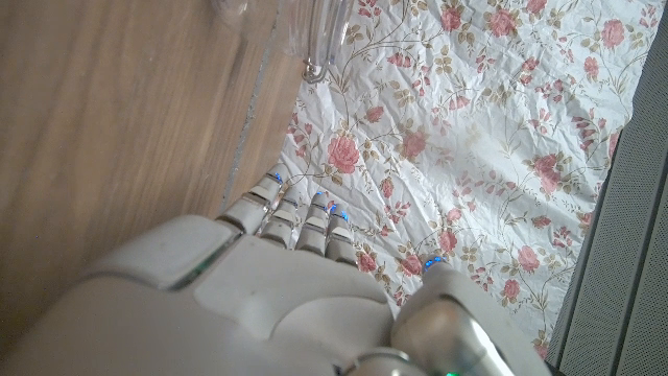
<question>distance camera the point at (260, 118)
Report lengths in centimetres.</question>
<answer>32.3 cm</answer>
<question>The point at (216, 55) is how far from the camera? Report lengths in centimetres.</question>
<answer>17.8 cm</answer>
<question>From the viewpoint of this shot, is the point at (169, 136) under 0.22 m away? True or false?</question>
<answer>True</answer>
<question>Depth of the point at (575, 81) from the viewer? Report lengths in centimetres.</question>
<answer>57.1 cm</answer>
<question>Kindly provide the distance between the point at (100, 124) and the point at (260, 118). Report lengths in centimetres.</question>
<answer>22.7 cm</answer>
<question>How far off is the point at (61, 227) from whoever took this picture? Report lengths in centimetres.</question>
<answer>10.2 cm</answer>
